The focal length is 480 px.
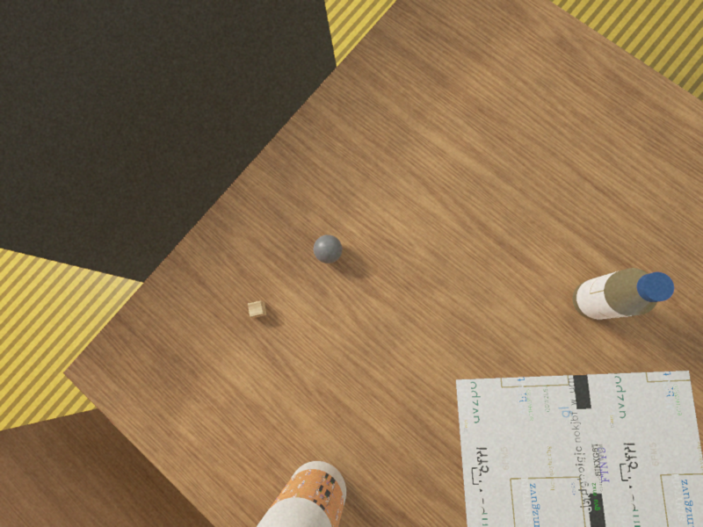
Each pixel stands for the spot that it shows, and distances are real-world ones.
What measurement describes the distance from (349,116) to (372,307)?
285mm

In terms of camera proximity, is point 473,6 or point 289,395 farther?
point 473,6

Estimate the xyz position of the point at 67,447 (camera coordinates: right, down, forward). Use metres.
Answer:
(-0.440, 0.285, 0.740)

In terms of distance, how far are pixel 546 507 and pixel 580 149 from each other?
48.0 centimetres

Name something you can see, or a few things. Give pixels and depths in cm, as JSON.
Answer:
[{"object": "block", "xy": [257, 309], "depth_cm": 65.2}, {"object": "bottle", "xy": [622, 293], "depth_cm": 51.8}, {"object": "ball", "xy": [328, 249], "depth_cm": 63.8}]

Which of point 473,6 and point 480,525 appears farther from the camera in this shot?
point 473,6

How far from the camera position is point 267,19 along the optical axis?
42.86 inches

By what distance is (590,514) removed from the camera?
59.8 cm

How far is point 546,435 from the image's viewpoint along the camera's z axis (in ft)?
2.02

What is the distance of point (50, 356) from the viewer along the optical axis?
1520 mm

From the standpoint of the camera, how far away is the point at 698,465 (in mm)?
598

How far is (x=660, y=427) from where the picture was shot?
608 mm

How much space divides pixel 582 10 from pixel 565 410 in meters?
1.48

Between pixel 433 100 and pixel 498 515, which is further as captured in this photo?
pixel 433 100

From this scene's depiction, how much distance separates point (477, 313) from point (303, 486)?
311 mm

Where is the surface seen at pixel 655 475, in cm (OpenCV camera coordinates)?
(38.1, 26.6, 60.0)

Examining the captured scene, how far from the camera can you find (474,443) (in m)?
0.62

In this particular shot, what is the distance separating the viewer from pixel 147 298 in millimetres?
686
